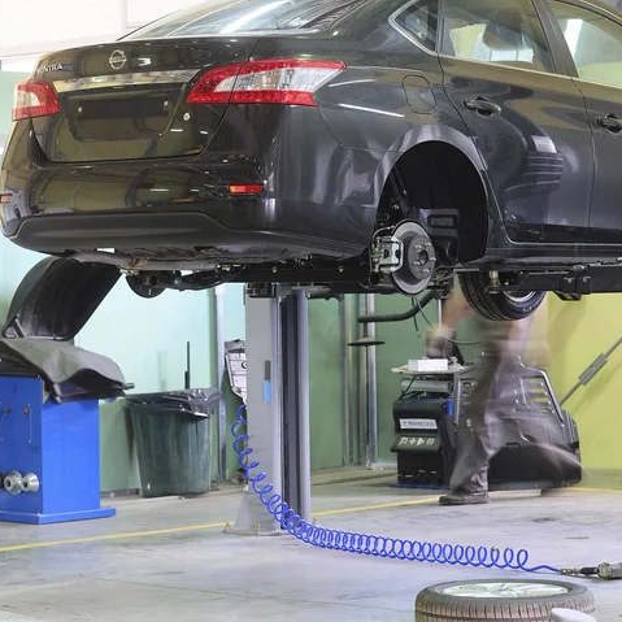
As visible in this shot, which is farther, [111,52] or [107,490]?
[107,490]

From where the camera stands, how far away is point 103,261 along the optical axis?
10.1 metres

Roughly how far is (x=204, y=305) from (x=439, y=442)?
226 cm

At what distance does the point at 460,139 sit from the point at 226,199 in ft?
4.41

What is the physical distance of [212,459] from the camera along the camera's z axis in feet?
66.7

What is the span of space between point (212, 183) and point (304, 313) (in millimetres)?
6614

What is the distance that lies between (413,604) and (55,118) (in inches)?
116

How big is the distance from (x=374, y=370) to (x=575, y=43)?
11.1m

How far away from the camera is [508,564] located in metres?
12.8

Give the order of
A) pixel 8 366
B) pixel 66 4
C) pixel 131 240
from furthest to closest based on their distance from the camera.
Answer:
pixel 66 4
pixel 8 366
pixel 131 240

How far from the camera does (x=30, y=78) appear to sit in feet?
33.3

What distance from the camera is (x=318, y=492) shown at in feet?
64.4

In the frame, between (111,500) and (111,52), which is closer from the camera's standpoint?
(111,52)

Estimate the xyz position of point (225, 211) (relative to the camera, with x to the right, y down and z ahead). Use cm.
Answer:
(-29, -34, 897)

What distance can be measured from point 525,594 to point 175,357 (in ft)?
34.0

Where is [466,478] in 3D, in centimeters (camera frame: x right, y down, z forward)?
(104, 112, 1785)

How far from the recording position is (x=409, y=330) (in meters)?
22.3

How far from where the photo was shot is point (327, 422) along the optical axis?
22.3 metres

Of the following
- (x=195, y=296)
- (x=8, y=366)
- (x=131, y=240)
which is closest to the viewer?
(x=131, y=240)

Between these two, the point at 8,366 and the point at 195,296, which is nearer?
the point at 8,366

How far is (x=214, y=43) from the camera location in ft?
30.9

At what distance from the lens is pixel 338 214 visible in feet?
30.3

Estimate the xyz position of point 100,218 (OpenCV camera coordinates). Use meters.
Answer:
(-0.73, -0.32, 9.34)
